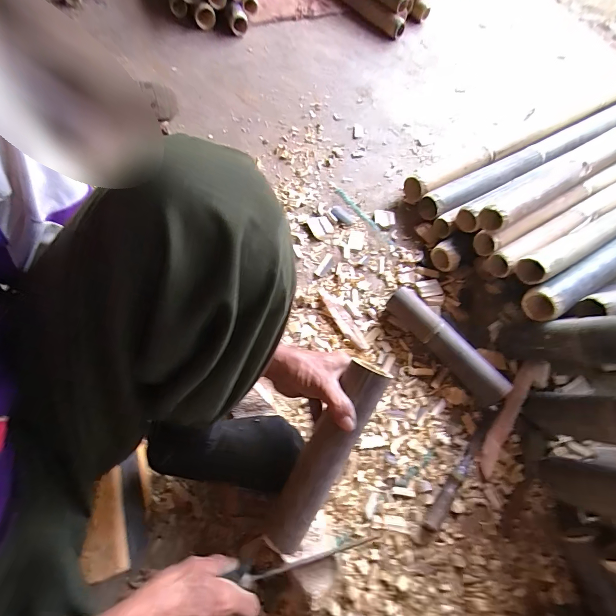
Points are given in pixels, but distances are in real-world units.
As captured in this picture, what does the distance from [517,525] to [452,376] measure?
0.252 metres

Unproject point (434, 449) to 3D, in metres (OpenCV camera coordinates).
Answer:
(0.221, 0.247, 0.579)

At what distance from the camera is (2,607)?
28.5cm

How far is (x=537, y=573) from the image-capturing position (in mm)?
510

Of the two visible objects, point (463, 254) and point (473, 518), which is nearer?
point (473, 518)

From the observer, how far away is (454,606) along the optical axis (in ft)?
1.597

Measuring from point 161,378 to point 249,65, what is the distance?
1180 millimetres

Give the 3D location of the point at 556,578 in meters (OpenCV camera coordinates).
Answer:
(0.381, 0.415, 0.510)

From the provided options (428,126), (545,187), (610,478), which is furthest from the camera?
(428,126)

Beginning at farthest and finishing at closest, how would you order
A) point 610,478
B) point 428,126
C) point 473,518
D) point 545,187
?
point 428,126, point 545,187, point 473,518, point 610,478

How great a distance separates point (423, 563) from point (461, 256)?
579mm

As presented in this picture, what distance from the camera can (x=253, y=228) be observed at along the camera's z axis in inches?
6.78

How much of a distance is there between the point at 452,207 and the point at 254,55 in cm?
81.5

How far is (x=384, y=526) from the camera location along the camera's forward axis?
524mm

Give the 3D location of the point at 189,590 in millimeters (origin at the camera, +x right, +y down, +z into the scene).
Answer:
(-128, 304, 358)

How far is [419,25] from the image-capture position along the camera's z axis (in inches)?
46.97

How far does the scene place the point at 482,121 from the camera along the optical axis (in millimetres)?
1030

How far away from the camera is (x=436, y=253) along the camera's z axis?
0.721 m

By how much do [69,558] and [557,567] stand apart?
0.671 m

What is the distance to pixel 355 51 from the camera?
1.121 metres

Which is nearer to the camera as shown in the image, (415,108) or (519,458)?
(519,458)

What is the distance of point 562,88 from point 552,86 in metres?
0.051
